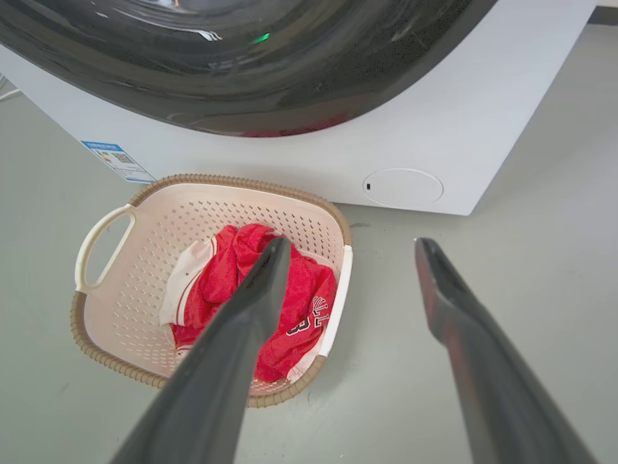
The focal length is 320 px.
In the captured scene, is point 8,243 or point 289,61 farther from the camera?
point 8,243

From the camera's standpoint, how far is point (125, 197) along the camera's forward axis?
25.80 inches

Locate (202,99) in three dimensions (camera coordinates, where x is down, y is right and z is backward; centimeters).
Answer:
(-13.0, -10.4, -32.3)

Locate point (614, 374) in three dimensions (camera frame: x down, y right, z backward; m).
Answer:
(0.193, 0.408, -0.371)

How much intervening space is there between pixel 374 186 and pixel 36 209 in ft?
2.252

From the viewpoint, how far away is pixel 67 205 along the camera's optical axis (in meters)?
0.676

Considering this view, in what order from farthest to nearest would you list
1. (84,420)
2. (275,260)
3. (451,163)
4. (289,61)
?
1. (84,420)
2. (451,163)
3. (289,61)
4. (275,260)

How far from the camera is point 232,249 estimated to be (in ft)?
1.597

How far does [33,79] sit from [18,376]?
1.456ft

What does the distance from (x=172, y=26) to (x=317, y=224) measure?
0.857 ft

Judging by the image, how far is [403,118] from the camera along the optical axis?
32.8 cm

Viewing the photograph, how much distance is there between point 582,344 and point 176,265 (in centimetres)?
60.4

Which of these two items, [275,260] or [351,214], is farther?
[351,214]

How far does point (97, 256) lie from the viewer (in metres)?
0.602

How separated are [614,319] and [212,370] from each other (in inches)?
22.47

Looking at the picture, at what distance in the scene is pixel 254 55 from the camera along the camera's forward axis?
0.274 metres

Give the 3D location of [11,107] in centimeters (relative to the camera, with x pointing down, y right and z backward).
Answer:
(-32.3, -77.5, -87.6)

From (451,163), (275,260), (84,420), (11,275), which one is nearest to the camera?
(275,260)

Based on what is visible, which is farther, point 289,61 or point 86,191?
point 86,191

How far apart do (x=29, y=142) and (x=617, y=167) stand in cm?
124.4

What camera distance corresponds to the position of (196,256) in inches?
20.84

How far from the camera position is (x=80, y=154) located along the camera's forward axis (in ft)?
2.425

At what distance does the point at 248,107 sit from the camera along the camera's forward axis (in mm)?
314
